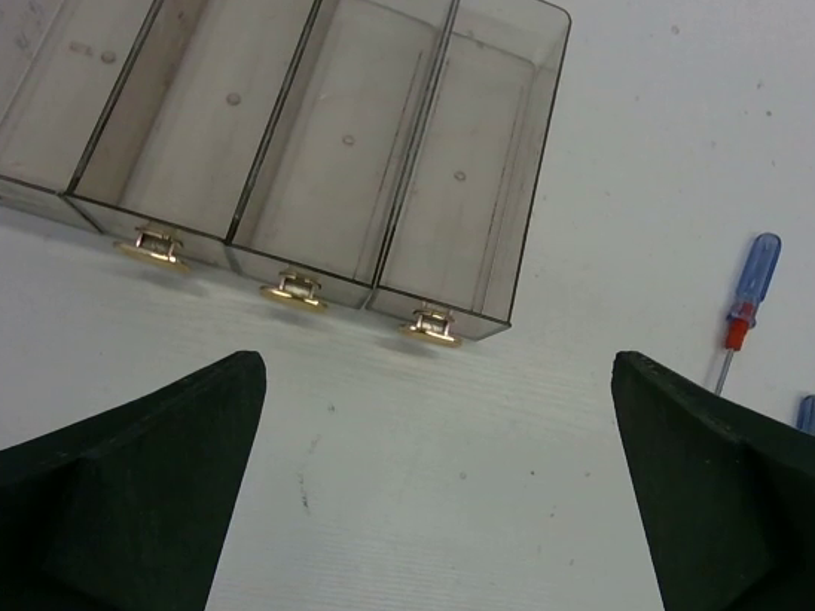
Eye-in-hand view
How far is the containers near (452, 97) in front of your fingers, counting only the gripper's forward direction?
29.4 cm.

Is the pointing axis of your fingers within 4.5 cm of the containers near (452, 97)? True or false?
False.

